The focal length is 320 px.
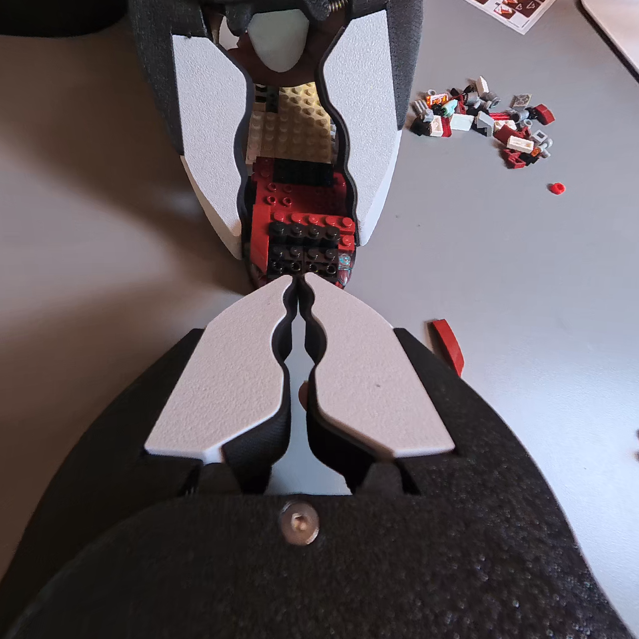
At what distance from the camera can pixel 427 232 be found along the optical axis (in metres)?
0.202

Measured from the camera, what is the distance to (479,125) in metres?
0.227

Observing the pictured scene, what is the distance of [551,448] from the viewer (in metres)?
0.176

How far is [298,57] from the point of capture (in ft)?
0.453

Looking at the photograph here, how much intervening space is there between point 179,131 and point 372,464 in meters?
0.137

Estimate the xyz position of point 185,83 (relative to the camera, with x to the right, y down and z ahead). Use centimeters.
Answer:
(-5.2, -9.1, 11.4)

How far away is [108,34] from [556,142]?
0.335 meters

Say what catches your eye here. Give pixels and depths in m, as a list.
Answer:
- smooth grey table [498, 287]: 0.199 m

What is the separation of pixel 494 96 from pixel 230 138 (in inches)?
8.67

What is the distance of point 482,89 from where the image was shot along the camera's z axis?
9.51 inches

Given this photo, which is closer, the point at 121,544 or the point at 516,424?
the point at 121,544

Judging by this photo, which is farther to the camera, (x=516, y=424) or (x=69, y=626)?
(x=516, y=424)

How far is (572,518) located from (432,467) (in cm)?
15.6

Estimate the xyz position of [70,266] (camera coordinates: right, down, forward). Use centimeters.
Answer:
(-13.0, -2.8, 15.8)

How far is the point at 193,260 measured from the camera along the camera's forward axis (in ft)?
0.560

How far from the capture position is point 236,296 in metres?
0.169

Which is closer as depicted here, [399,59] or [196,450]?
[196,450]

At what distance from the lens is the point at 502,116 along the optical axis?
0.238 meters
